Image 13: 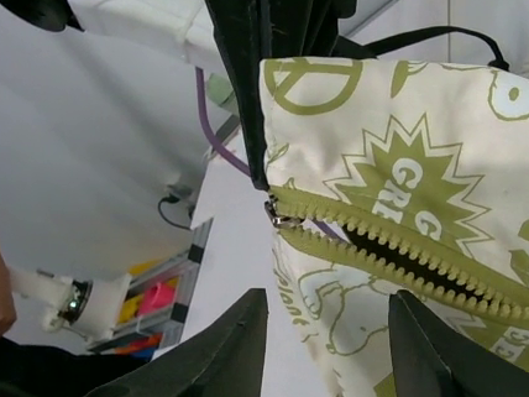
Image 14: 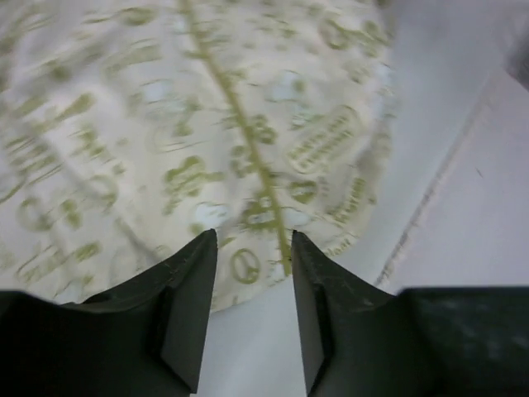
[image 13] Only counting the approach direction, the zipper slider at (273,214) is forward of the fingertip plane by 3.2 centimetres.
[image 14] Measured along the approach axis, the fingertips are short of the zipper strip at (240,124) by 15.5 centimetres.
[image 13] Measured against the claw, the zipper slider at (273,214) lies left.
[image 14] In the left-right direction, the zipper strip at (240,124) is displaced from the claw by 1.6 centimetres to the left.
